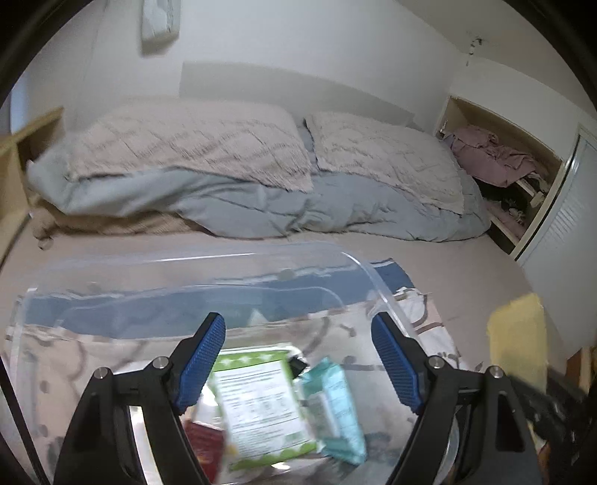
> What's the distance to the teal packet at x=335, y=406 from the camera position?
about 23 cm
> The surface at x=209, y=206: less than 100 cm from camera?
yes
> distance camera the green-and-white packet at x=261, y=406
about 23 cm
> Give me the depth of the surface at x=109, y=187.
about 37 cm
> What is the true 3D distance from the surface at x=183, y=108 to the green-and-white packet at x=261, y=406?
about 71 cm
> What's the range from the camera to the surface at x=259, y=156?
about 50 cm
> From this vantage point, how far off is the surface at x=322, y=318?
about 39 cm
